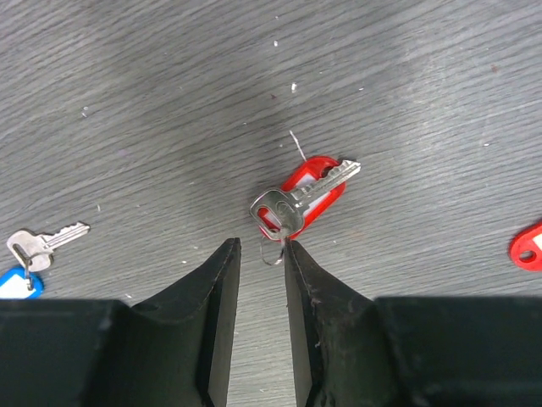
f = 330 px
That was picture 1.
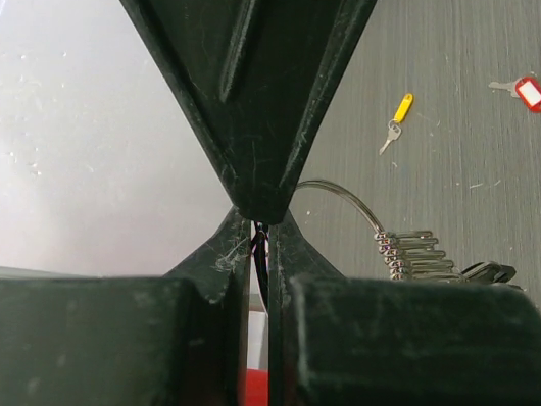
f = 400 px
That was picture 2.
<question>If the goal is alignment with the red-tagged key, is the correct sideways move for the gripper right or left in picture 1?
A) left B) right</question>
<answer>B</answer>
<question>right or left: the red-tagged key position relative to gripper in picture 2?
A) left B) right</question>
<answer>B</answer>
